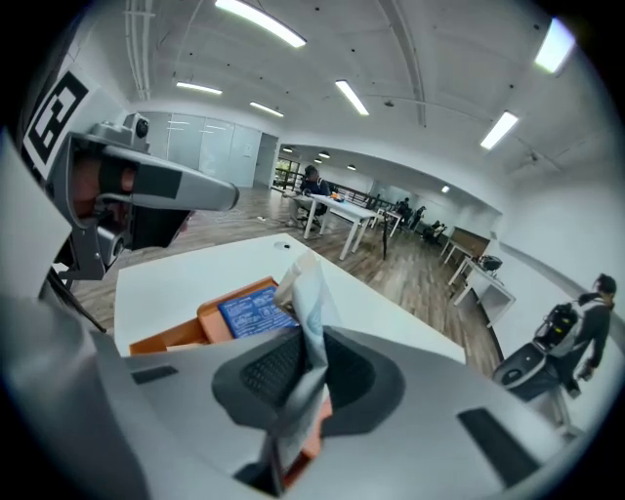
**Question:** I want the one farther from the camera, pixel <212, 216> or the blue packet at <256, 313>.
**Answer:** Pixel <212, 216>.

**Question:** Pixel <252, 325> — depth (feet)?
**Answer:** 0.5 ft.

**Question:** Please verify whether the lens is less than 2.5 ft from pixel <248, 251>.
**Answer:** Yes.

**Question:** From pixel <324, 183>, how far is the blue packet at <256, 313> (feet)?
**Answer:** 8.7 ft.

